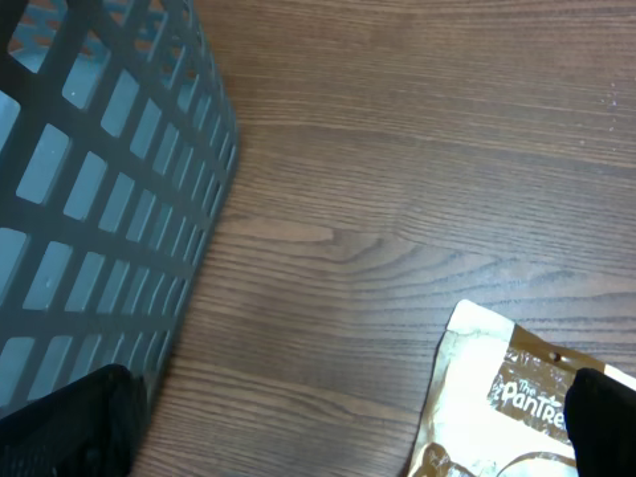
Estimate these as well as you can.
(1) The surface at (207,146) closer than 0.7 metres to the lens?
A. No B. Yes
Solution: B. Yes
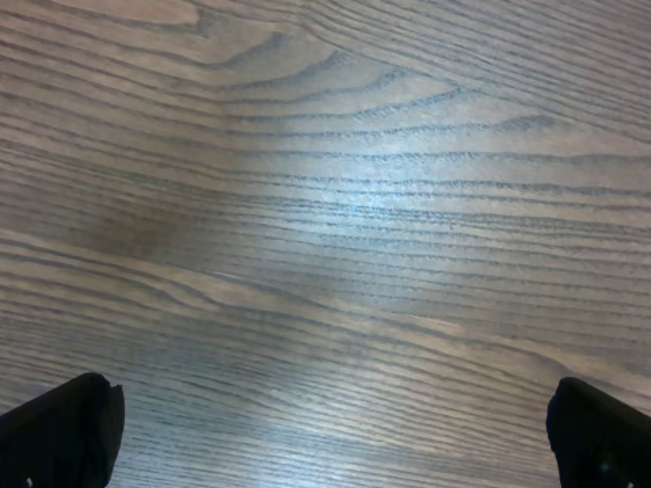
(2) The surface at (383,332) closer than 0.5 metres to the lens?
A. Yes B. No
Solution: A. Yes
